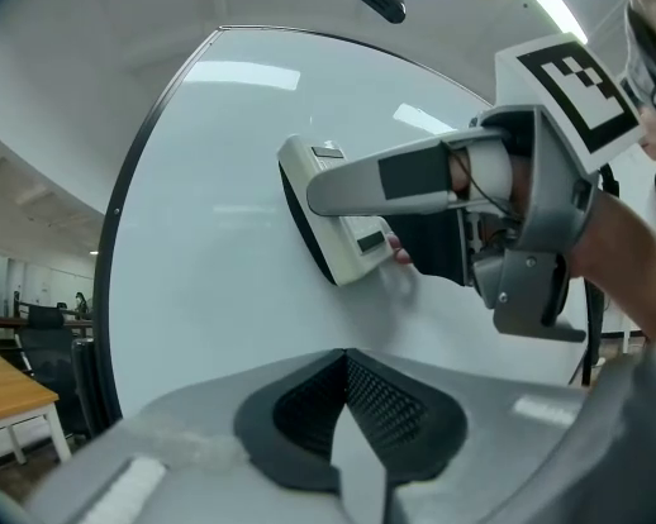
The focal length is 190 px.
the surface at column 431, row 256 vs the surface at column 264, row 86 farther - The surface at column 264, row 86.
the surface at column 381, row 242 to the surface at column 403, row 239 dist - 1.8 centimetres.
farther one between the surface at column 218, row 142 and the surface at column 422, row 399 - The surface at column 218, row 142.
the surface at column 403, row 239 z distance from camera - 14.1 centimetres.
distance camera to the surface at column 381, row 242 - 14.1 centimetres.
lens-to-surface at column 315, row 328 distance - 14.9 centimetres.
